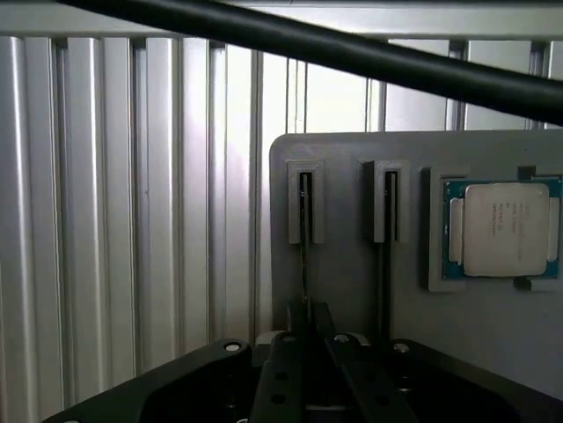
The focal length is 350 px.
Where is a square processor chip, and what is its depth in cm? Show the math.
Location: (501, 225)
Edge pixels: (501, 183), (502, 277)
Size in the image = sqrt((502 - 501)^2 + (277 - 183)^2) = 94 px
Actual size: about 4.3 cm
Distance = focal length * actual size / size in the image = 350 * 4.3 / 94 = 16.0 cm
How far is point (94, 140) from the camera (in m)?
0.177
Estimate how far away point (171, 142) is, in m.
0.176
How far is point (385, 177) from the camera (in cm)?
14.5
